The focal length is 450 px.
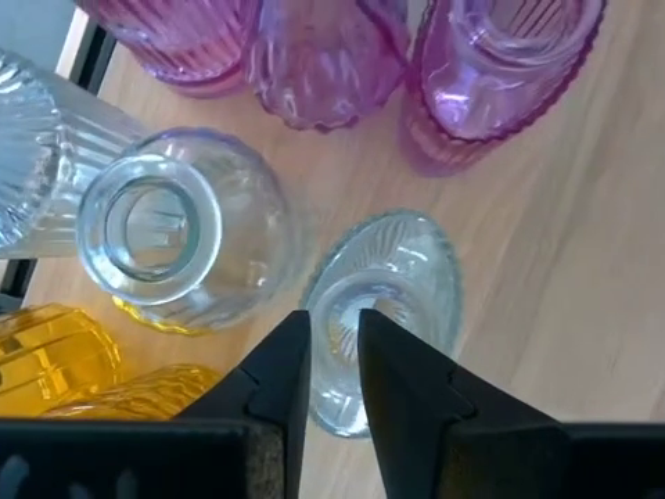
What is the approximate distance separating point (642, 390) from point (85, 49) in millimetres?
327

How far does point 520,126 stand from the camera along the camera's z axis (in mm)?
127

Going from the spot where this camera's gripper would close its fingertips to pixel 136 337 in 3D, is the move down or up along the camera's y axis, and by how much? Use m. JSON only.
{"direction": "down", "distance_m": 0.020}

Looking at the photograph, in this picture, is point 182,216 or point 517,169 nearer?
point 182,216

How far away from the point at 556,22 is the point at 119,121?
0.13m

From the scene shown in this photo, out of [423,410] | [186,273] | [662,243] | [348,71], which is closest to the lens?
[423,410]

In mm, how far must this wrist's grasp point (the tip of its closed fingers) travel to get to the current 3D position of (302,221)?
91

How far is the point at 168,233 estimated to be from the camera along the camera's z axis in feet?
0.35

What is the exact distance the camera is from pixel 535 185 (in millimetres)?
231

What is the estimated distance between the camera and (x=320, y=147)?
193 millimetres

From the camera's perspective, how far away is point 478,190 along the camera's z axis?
190 millimetres

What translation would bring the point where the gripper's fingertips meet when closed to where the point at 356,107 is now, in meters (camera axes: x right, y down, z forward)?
(0.006, -0.068, 0.043)

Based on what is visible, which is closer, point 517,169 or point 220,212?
point 220,212

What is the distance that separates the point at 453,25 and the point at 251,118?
0.332ft

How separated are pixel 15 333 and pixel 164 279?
101 mm

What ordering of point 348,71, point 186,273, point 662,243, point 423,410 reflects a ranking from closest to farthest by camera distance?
1. point 423,410
2. point 186,273
3. point 348,71
4. point 662,243

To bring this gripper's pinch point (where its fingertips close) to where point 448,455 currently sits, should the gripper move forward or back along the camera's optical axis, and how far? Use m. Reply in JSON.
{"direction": "back", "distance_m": 0.050}

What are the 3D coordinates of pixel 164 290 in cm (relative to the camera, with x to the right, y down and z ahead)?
(-4.0, 1.0, 10.3)

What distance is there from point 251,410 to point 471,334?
19.4cm

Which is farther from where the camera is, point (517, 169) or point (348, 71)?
point (517, 169)

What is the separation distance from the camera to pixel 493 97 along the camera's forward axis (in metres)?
0.12

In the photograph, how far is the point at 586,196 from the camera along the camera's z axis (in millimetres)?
229

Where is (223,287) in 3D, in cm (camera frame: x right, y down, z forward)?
(-2.9, 1.0, 11.6)

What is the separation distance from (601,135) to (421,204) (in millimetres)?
108

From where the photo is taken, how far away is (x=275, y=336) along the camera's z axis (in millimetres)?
86

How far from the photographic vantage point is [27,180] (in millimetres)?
111

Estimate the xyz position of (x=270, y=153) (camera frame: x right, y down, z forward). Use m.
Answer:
(-0.027, -0.042, 0.195)
